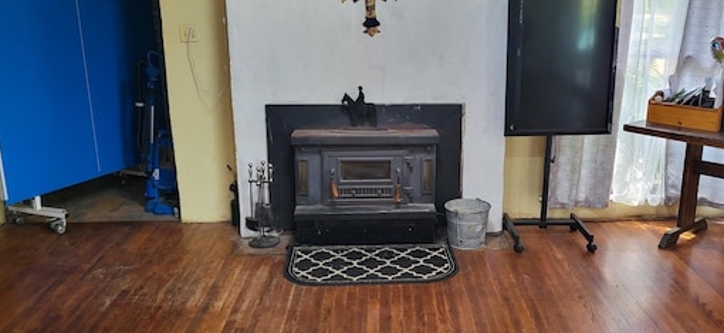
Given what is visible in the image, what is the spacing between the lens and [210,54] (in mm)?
3964

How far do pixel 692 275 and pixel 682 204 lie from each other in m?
0.63

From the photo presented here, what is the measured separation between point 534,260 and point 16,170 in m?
2.95

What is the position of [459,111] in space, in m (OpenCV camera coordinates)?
(0.54, -0.31, 3.76)

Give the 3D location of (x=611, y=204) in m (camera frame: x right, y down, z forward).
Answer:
(1.55, 0.24, 4.14)

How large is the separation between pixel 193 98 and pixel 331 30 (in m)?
0.97

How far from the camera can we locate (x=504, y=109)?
3742 millimetres

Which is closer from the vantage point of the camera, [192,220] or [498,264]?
[498,264]

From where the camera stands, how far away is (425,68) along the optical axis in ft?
12.2

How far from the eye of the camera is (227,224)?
4181mm

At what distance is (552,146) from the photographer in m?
3.92

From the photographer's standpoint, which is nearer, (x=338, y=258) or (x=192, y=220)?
(x=338, y=258)

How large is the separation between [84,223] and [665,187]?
3.57 meters

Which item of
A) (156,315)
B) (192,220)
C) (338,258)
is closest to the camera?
(156,315)

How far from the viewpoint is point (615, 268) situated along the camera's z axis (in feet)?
11.3

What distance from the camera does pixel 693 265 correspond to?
3461 mm

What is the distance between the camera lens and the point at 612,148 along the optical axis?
3882mm

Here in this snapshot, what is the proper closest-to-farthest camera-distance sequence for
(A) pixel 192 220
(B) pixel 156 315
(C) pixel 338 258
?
1. (B) pixel 156 315
2. (C) pixel 338 258
3. (A) pixel 192 220

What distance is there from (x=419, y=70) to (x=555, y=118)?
783 millimetres

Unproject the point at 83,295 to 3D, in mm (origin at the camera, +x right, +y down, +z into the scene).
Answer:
(-1322, 613, 3260)

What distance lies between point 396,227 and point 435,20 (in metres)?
1.15

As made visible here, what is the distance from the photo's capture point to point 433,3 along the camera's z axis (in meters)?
3.61
